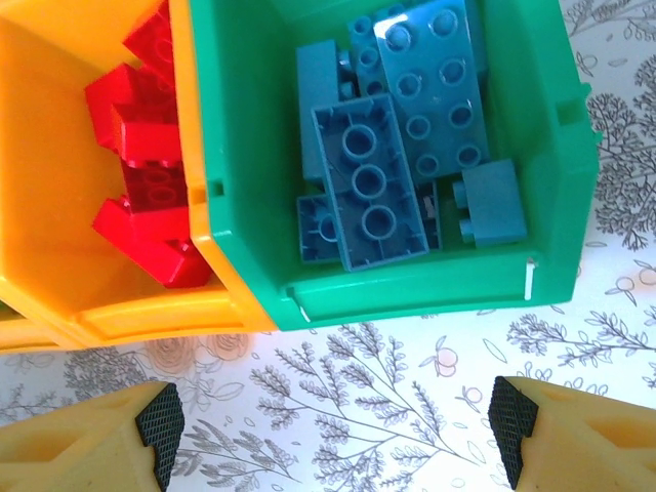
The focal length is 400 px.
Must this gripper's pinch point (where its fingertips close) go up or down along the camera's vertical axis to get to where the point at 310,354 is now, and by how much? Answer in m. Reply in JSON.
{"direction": "down", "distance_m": 0.022}

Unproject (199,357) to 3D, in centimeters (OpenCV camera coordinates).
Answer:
(-7.8, 6.6, 23.5)

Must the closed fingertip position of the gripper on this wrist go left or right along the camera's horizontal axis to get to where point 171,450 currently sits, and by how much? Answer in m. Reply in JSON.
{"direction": "left", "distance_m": 0.037}

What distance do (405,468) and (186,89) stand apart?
0.196 meters

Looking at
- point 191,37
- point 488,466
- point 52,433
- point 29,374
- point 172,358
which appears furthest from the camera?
point 29,374

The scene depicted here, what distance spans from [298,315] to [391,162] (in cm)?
7.4

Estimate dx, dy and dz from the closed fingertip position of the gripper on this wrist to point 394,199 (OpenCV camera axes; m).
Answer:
(0.023, -0.053, 0.059)

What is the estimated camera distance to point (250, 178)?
0.502ft

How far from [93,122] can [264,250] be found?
0.152m

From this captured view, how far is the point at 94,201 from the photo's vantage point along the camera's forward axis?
226 mm

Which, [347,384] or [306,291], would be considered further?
[347,384]

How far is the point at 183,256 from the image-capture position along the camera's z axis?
20.1 centimetres

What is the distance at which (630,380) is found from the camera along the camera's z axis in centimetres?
16.5

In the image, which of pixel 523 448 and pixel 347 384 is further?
pixel 347 384

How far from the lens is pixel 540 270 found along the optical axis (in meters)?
0.139

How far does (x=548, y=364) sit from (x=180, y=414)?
0.507 ft

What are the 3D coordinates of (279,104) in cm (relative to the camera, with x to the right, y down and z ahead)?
(-2.4, -6.5, 18.3)

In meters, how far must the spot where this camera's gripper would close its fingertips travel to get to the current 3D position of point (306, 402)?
0.128

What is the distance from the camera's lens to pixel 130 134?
0.189 m

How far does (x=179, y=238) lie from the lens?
19.8 centimetres

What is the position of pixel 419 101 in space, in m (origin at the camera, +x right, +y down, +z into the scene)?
(0.035, -0.057, 0.159)

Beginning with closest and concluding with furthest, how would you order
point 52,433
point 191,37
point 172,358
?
point 52,433
point 191,37
point 172,358

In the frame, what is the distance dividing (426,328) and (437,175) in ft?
0.249

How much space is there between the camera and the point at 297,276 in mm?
170

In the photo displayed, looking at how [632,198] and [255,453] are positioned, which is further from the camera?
[255,453]

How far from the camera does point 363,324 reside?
0.204m

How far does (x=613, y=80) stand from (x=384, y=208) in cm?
12.1
